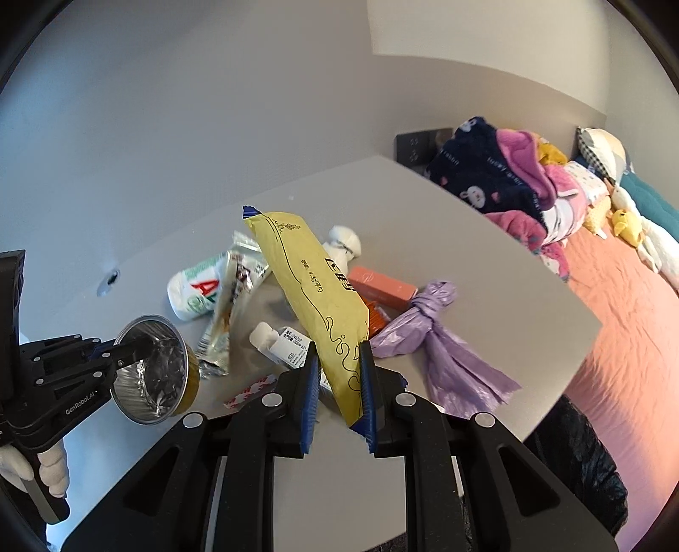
What is the distance between pixel (440,392) and pixel (280,108), measured point to point? Answer in centimetres. Approx. 43.6 cm
What is the distance between pixel (170,111) and pixel (290,86), measured point to point? Answer in centimetres. Approx. 19.1 cm
What is the distance between pixel (514,359) and pixel (403,186), measured point to point? Answer in centimetres. Approx. 30.9 cm
Tell me whether pixel (280,108) is closer to the camera than pixel (514,359). Write 1 for yes and 0 for no. 0
depth of pixel (403,186) relative to pixel (440,392), how much more
Answer in centimetres. Approx. 20.8 cm
Is distance camera to pixel (170,111) smaller than 19 cm? Write 1 for yes and 0 for no. 0
Compare pixel (348,118) with pixel (290,86): which one is closer to the camera? Pixel (290,86)
